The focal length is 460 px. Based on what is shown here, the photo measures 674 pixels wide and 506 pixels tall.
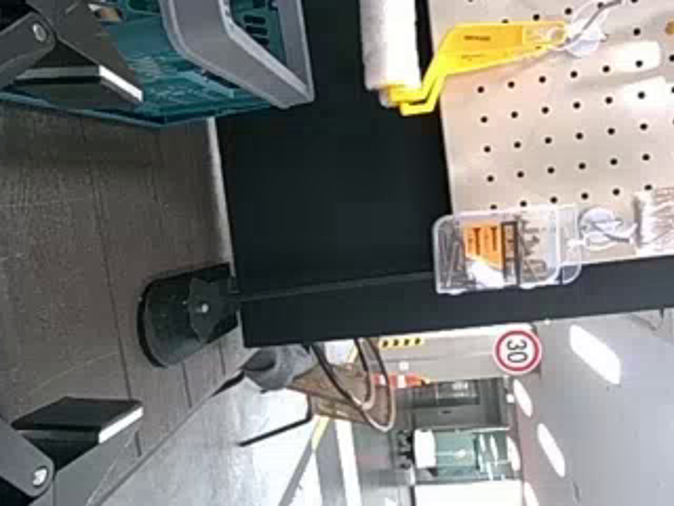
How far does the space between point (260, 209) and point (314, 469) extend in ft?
10.565

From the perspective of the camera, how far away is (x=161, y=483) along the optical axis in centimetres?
169.0

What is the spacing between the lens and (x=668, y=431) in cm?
246.9

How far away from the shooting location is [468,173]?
0.453 metres

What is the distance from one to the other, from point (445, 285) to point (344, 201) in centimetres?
19.8

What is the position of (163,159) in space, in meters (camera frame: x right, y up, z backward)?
(-0.165, 0.089, -0.440)

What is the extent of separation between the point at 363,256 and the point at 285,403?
282.8cm

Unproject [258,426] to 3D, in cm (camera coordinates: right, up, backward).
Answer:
(-44.6, -98.7, -261.0)

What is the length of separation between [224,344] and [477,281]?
0.301 metres

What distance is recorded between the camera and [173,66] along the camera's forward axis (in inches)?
11.23

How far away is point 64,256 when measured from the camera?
302 mm

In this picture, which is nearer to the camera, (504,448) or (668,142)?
(668,142)

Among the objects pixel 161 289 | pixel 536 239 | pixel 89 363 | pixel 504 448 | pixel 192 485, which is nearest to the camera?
pixel 89 363

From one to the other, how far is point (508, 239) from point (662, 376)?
2901mm

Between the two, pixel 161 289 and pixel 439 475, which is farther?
pixel 439 475

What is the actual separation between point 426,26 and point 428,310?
316 millimetres

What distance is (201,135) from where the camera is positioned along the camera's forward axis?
0.522m

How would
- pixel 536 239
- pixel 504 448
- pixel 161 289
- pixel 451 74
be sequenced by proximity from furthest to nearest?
pixel 504 448 > pixel 451 74 > pixel 161 289 > pixel 536 239

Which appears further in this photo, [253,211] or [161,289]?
[253,211]

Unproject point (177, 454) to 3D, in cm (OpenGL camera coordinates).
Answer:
(-62.1, -78.8, -180.6)

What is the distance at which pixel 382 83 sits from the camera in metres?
0.365

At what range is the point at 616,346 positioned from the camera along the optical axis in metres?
3.117

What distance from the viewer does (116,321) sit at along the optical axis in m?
0.346
